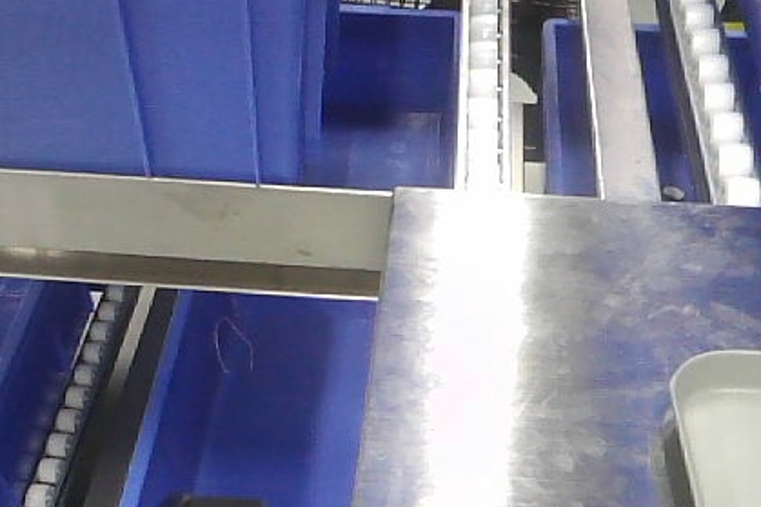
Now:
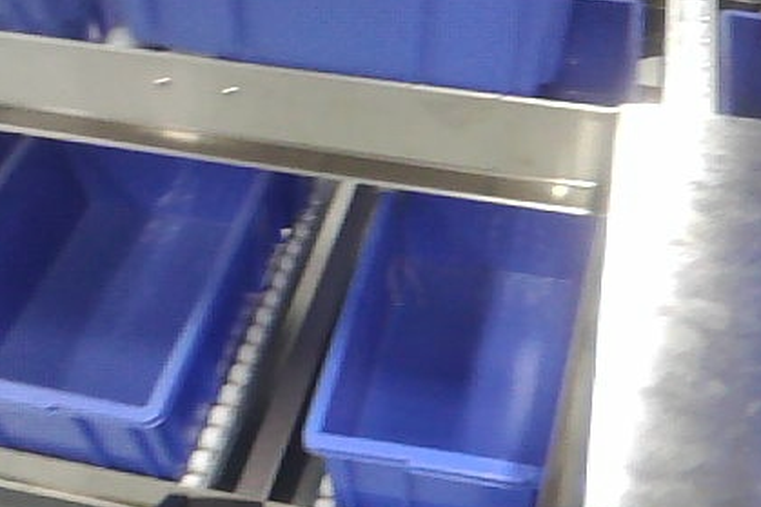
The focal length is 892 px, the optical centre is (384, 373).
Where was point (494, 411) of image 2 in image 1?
[341, 481]
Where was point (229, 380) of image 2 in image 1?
[40, 479]
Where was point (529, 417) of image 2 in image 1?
hidden
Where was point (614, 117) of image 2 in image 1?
[388, 200]
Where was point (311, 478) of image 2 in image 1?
out of view
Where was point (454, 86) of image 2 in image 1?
[201, 176]
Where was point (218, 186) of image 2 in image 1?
hidden
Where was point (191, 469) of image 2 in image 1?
out of view
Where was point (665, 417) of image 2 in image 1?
out of view
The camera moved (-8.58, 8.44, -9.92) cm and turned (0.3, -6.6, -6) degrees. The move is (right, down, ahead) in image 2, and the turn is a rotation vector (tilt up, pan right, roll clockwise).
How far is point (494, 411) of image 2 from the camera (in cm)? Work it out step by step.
Same point in image 1: (341, 481)
Lens distortion: small
Without the rotation = (341, 481) rotated by (-0.3, 6.6, 6) degrees = (432, 486)
Disparity in y = 486 - 411 = 75 px
Pixels from centre = 486 - 373 = 113 px
Depth = (focal length · move down - pixels from centre · move ahead) / disparity = (892 · 8.44 - 113 · (-9.92)) / 75 = (7528.48 - (-1120.96)) / 75 = 8649.44 / 75 = 115.3 cm
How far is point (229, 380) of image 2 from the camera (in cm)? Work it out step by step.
Same point in image 1: (40, 479)
Lens distortion: small
Without the rotation = (40, 479) rotated by (-0.3, 6.6, 6) degrees = (144, 450)
Disparity in x = 144 - 229 = -85 px
Pixels from centre = 144 - 384 = -240 px
Depth = (focal length · move right - pixels from centre · move ahead) / disparity = (892 · (-8.58) - (-240) · (-9.92)) / (-85) = (-7653.36 - 2380.8) / (-85) = -10034.16 / (-85) = 118.0 cm
